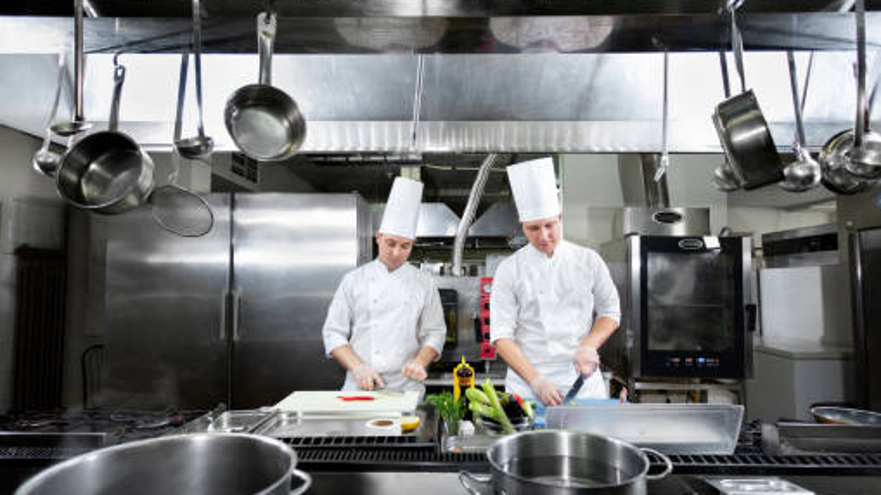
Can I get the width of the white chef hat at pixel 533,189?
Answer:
0.20m
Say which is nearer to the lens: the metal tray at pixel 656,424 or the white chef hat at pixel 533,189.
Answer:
the metal tray
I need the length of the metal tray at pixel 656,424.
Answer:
0.47m
